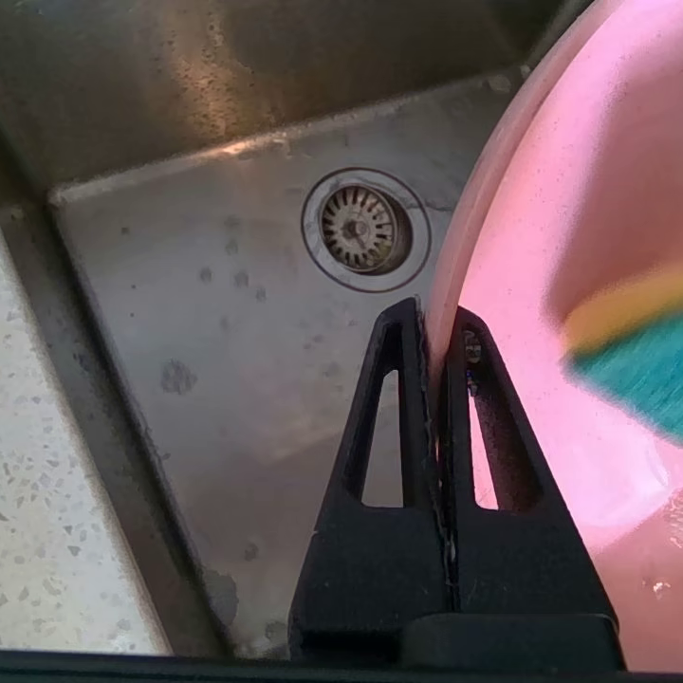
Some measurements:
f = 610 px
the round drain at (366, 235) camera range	53.7 centimetres
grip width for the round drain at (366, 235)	11.4 centimetres
